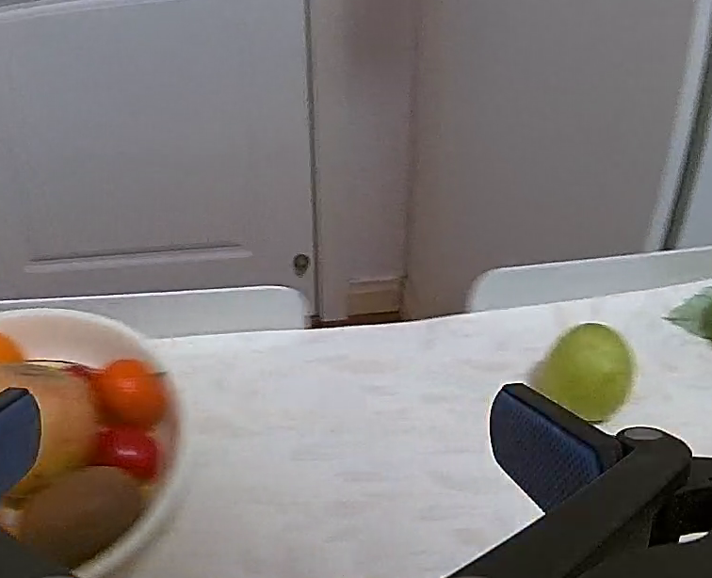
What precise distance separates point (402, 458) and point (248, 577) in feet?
0.344

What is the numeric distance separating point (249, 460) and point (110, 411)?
0.077 meters

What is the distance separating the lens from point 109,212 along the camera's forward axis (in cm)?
134.9

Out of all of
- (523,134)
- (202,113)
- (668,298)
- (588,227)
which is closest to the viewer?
(668,298)

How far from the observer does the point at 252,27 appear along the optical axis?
1166 mm

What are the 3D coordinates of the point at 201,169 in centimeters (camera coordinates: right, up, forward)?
(-29.8, 23.0, 132.4)

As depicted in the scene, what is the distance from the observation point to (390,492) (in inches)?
13.79

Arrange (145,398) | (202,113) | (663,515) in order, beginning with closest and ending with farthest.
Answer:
1. (663,515)
2. (145,398)
3. (202,113)

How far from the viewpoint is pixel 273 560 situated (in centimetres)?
31.7

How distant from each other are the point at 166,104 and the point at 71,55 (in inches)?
7.87

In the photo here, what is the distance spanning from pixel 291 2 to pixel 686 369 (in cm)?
96.7

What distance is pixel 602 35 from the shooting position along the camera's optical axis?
0.567 m

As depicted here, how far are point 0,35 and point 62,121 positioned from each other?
0.680ft

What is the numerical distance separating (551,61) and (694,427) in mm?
439

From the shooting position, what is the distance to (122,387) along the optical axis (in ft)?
1.117

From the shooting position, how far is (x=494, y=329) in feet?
1.454

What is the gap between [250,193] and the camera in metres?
1.375

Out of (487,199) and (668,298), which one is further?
(487,199)

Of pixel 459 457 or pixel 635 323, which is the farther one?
pixel 635 323

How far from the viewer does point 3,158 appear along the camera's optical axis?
123.3 centimetres

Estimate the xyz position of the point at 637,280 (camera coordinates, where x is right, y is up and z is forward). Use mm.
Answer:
(195, 3, 461)

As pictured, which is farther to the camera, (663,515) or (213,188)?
(213,188)

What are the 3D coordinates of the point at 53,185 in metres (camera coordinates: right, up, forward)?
(-0.597, 0.200, 1.290)
